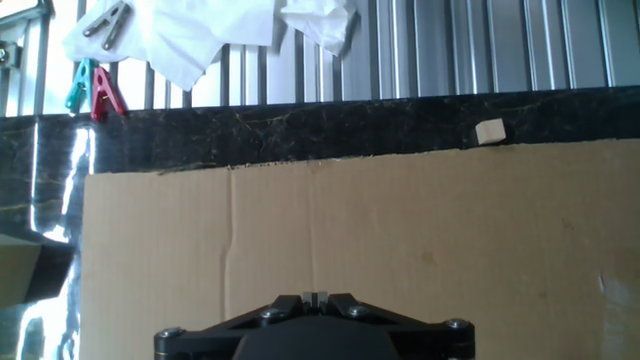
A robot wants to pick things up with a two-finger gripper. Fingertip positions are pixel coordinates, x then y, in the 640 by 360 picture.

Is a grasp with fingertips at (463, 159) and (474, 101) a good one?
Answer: No

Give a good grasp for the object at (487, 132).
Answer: [[467, 135], [510, 132]]

